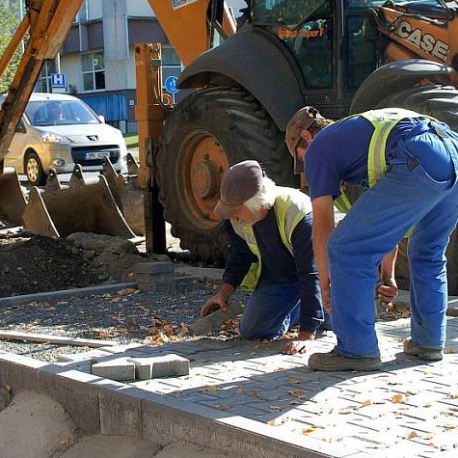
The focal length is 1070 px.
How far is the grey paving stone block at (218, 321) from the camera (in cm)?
662.1
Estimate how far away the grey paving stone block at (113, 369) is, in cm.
537.9
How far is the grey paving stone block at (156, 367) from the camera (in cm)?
542.2
